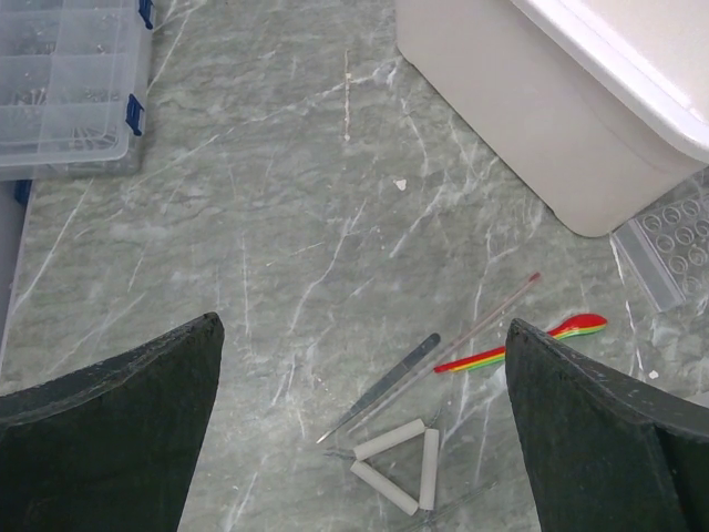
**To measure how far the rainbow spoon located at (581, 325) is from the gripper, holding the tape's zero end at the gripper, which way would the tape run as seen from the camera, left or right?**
right

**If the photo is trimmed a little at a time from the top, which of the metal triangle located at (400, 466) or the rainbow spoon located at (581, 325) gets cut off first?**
the rainbow spoon

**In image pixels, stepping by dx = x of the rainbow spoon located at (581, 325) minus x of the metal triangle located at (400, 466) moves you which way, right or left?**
right

